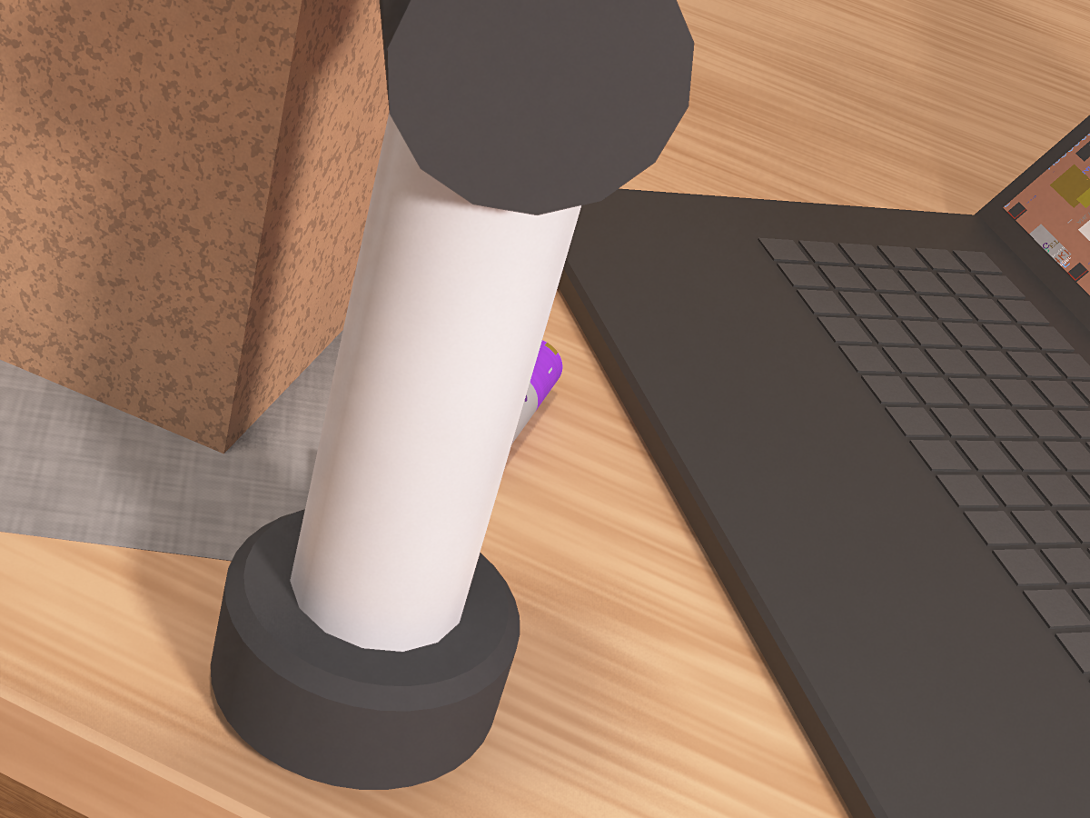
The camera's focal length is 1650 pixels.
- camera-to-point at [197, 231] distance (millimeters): 454
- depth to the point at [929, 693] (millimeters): 462
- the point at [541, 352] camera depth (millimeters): 546
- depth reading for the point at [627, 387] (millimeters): 560
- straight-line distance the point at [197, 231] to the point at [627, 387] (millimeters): 168
